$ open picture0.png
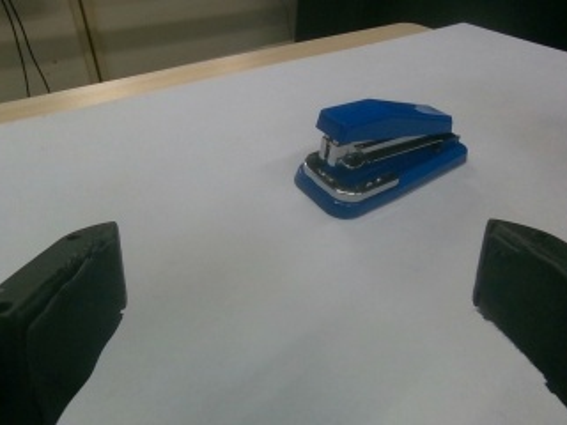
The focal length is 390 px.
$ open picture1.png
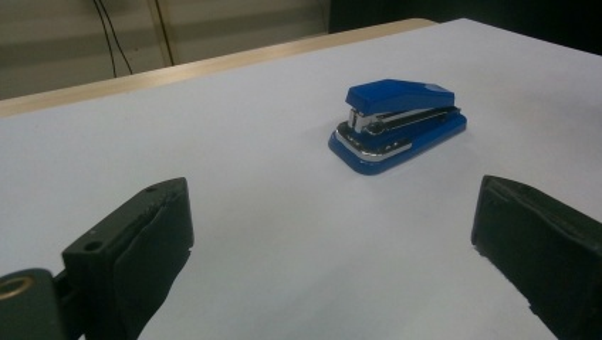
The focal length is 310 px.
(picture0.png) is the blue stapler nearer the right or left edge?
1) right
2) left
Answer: 1) right
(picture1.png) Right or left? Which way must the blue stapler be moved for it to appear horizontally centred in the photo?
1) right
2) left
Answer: 2) left
